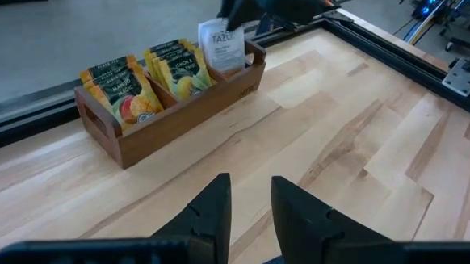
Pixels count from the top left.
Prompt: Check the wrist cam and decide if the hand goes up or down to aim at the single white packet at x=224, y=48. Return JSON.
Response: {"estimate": "up"}

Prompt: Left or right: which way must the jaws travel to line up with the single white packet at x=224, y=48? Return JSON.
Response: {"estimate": "left"}

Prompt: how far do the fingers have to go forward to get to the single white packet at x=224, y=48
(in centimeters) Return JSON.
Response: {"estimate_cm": 27.3}

